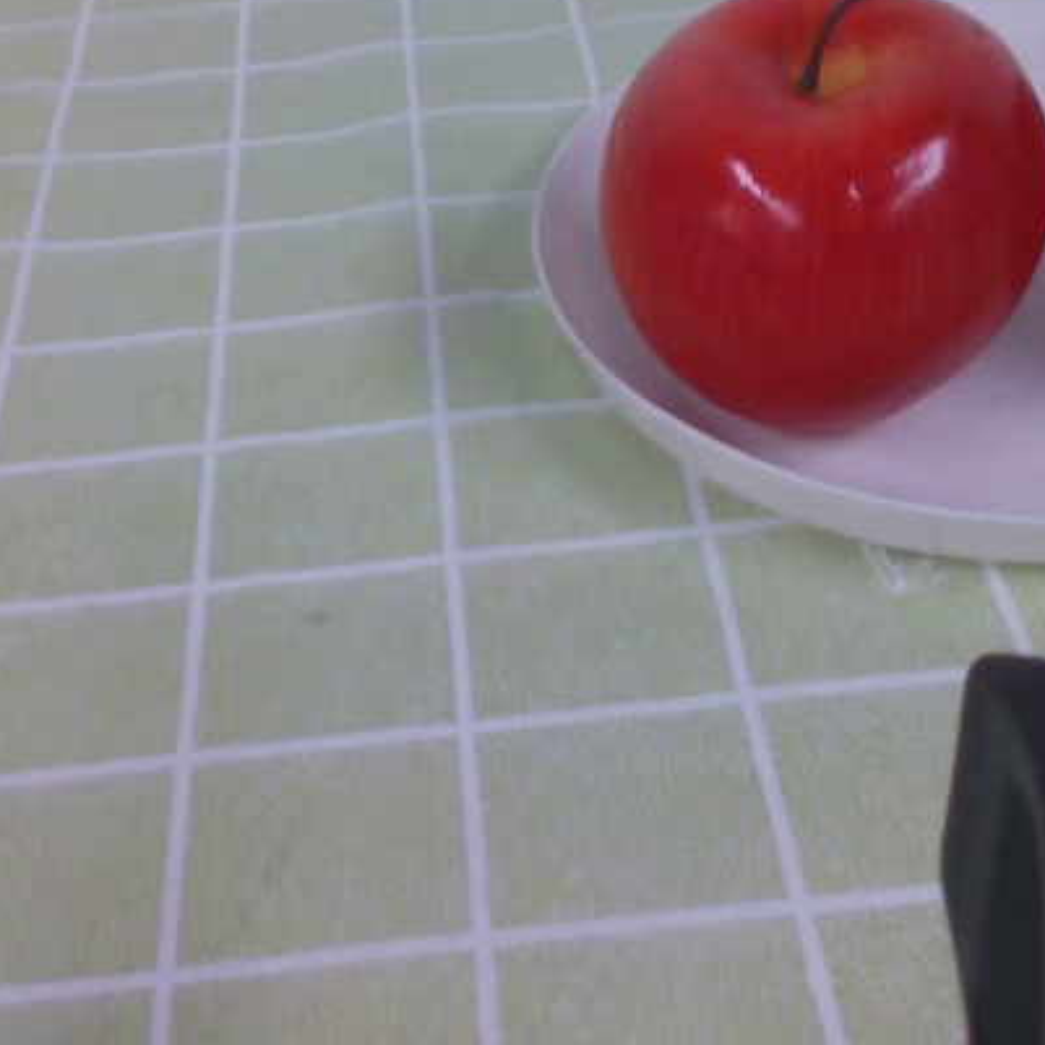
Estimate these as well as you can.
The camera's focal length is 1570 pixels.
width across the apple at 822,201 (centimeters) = 8.1
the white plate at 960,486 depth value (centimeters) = 29.7
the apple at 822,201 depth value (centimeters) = 26.2
